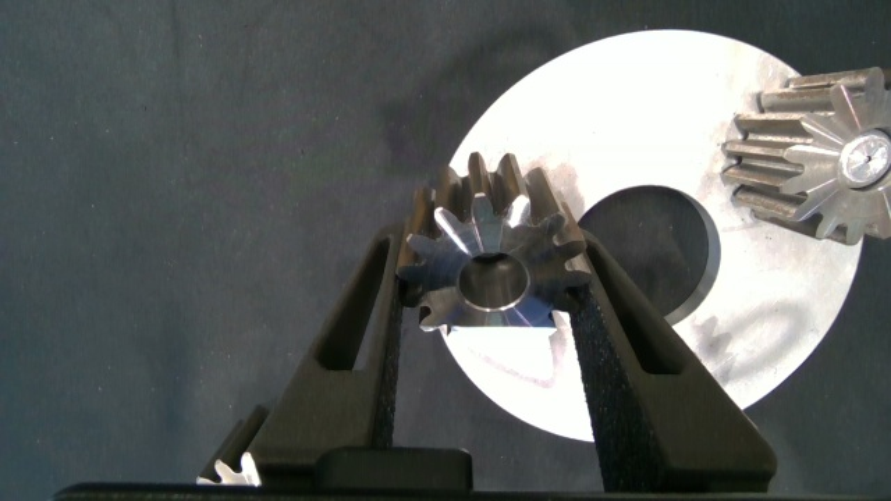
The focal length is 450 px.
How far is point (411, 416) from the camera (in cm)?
17.3
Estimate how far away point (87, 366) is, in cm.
17.0
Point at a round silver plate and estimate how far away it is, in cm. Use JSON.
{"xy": [617, 116], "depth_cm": 13.4}
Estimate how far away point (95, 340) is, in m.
0.167
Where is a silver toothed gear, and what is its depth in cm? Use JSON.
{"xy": [812, 152], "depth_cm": 11.0}
